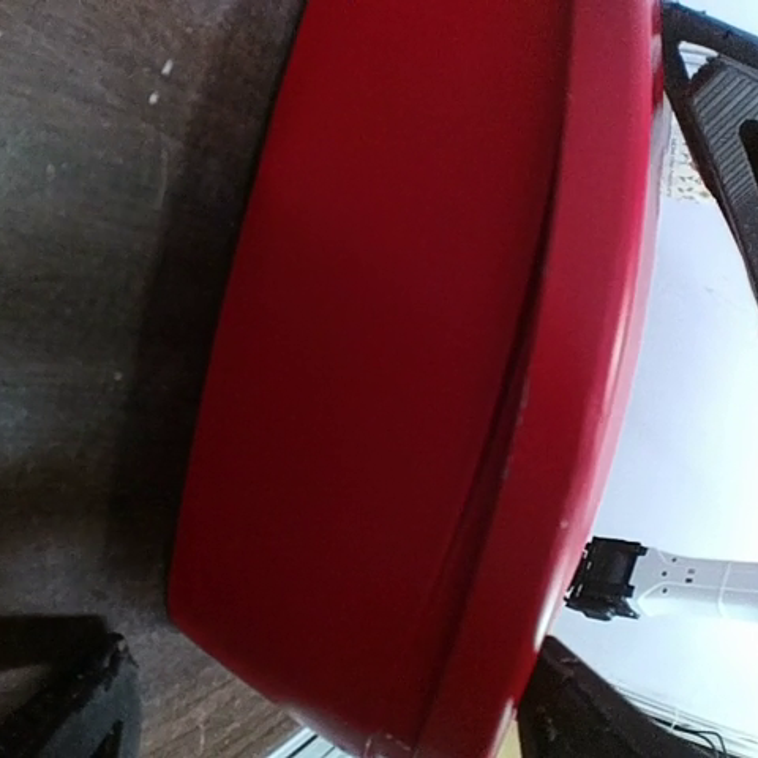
From the gripper's perspective, how far above or below its aim is the red box seen at column 389, row 394?
[A] down: 5.5 cm
[B] up: 5.5 cm
B
How far to the left or right of where the gripper is pointing is the red box seen at column 389, row 394?
Right: 0.8 cm
Distance the end effector must still advance to draw level with the red box seen at column 389, row 394?
0.6 cm
